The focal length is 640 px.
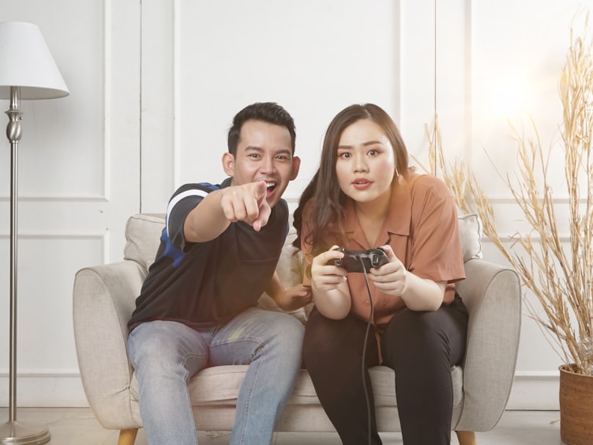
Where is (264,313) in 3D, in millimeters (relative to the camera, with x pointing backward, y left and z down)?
(-1739, 86, 247)

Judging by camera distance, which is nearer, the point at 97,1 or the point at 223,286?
the point at 223,286

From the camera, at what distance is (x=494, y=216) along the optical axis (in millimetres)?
2545

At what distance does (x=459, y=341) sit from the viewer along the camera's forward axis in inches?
63.4

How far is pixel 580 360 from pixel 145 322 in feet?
4.79

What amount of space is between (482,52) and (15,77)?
1.74m

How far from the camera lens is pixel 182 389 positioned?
1.50m

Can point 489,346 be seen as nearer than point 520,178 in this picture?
Yes

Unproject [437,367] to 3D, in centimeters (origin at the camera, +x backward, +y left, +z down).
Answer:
(-143, -32, 33)

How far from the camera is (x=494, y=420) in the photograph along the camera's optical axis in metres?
1.64

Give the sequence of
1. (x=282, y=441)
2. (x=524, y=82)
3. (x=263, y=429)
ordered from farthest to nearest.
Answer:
1. (x=524, y=82)
2. (x=282, y=441)
3. (x=263, y=429)

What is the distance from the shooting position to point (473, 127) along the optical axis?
8.34ft

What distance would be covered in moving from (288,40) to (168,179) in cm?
74

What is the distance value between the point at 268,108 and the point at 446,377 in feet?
2.60

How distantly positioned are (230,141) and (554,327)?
4.53 ft

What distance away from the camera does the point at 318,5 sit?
2569 millimetres

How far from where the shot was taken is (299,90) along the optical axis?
257 centimetres

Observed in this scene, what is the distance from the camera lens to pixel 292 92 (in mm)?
2571

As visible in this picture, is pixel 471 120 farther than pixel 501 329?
Yes

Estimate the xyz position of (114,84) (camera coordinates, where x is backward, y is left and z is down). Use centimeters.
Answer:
(-260, 74, -56)

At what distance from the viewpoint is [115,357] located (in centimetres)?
167

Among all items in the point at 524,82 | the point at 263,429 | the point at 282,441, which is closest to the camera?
the point at 263,429

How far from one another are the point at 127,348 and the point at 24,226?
3.94 ft
